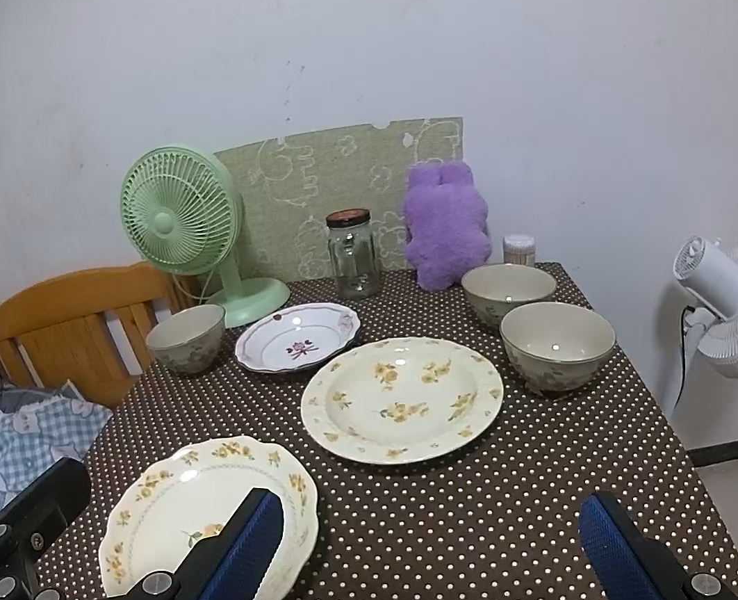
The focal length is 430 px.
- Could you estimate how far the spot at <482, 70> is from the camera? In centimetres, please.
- 64.8 cm.
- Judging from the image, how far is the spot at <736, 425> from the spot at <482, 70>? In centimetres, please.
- 122.9 cm.
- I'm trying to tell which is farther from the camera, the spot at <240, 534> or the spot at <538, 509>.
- The spot at <538, 509>.
